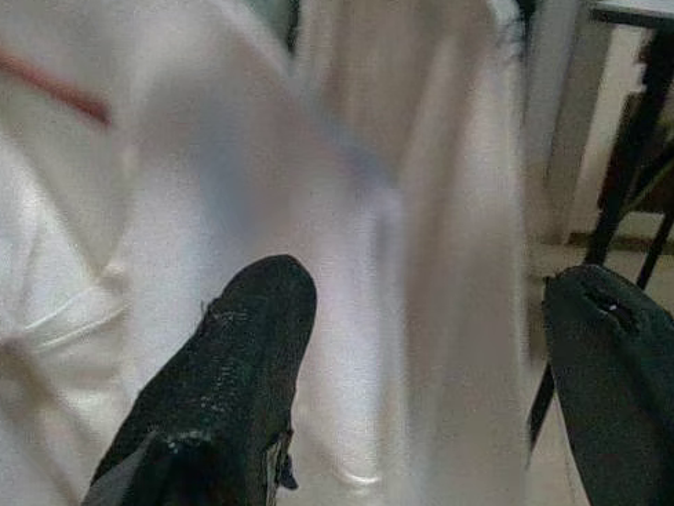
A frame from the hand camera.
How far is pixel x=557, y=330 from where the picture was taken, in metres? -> Pixel x=557, y=330 sits about 0.094 m away.
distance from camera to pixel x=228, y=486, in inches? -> About 2.4 in from the camera.
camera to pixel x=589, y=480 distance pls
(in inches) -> 3.0 in.
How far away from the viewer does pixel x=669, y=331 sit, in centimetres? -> 7.0 cm or so.
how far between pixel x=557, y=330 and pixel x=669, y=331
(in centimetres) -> About 2.5 cm apart.
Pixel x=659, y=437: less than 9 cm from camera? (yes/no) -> yes
